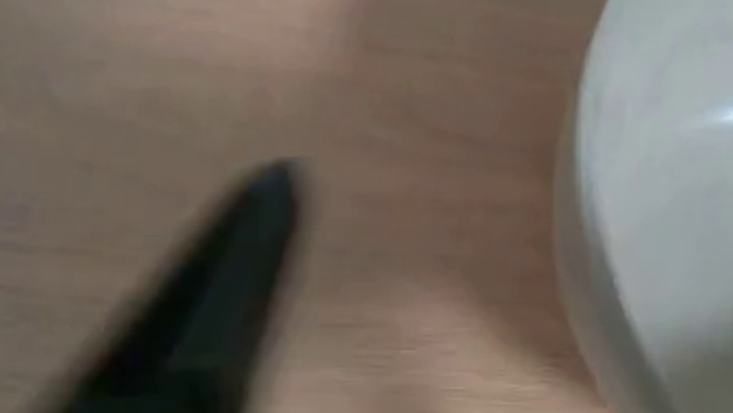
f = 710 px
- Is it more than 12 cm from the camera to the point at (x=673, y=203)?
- Yes.
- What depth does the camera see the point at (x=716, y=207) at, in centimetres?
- 16.3 cm.
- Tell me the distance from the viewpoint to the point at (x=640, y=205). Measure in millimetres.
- 161 mm.
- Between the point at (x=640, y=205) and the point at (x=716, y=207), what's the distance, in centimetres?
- 2.1 cm.
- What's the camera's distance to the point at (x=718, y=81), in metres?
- 0.153 m.
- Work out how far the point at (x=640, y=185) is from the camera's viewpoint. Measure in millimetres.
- 161 mm.
